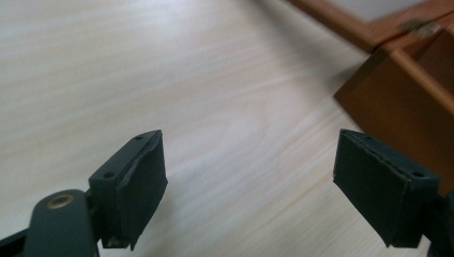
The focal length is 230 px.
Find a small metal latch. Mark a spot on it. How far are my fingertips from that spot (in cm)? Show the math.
Where the fingertips would meet: at (246, 144), depth ~ 11.4 cm
Small metal latch: at (421, 28), depth ~ 14.6 cm
Ahead = object depth - fingertip depth = 14.6 - 11.4 = 3.2 cm
Right of the fingertips ~ 11.4 cm
Down from the fingertips ~ -7.1 cm
Total distance = sqrt(ahead**2 + right**2 + down**2) = sqrt(3.2**2 + 11.4**2 + (-7.1)**2) = 13.8 cm
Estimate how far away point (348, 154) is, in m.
0.086
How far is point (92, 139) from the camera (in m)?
0.129
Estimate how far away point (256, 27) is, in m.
0.196
